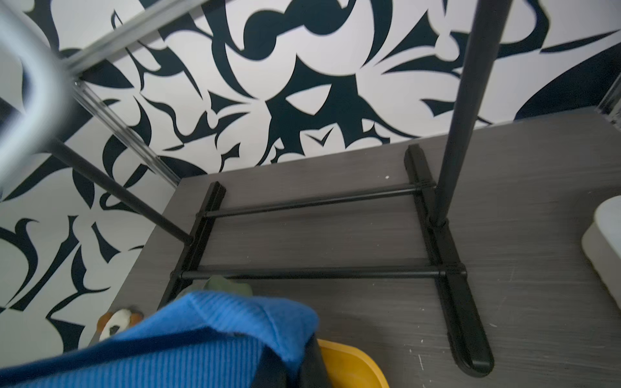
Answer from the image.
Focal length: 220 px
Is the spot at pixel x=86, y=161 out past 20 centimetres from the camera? Yes.
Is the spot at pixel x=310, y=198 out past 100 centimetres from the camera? No.
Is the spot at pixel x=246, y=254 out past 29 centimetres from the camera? Yes.
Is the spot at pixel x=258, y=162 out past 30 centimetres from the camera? Yes.
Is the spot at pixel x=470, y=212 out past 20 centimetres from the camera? Yes.
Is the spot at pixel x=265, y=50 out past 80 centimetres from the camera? No.
